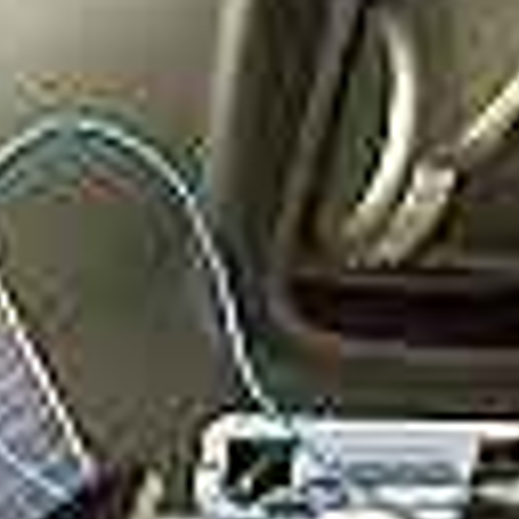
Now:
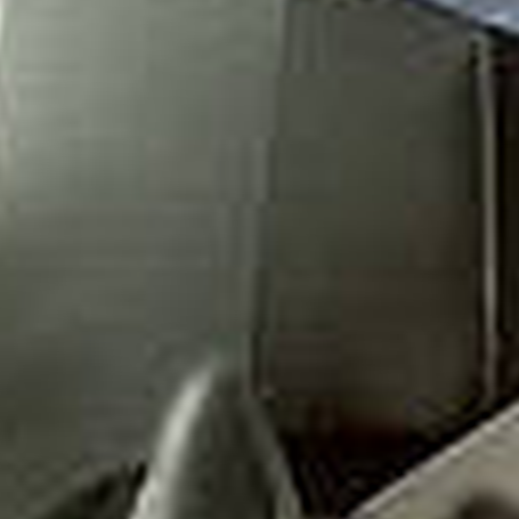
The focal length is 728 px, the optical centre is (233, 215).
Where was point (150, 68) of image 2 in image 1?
out of view
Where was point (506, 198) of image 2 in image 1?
out of view
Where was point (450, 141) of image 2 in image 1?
out of view
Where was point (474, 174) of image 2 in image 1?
out of view
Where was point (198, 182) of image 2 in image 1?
out of view
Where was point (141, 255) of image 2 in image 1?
out of view
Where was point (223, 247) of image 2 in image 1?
out of view
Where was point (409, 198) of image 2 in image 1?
out of view
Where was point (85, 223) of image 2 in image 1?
out of view
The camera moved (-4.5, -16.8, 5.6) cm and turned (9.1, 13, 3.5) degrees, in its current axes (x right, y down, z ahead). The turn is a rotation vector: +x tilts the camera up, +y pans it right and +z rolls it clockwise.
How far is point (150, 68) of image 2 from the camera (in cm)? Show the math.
In image 1: out of view, so can't triangulate
Estimated depth ≈ 28.3 cm
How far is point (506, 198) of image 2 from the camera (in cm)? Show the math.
In image 1: out of view, so can't triangulate
Estimated depth ≈ 42.8 cm
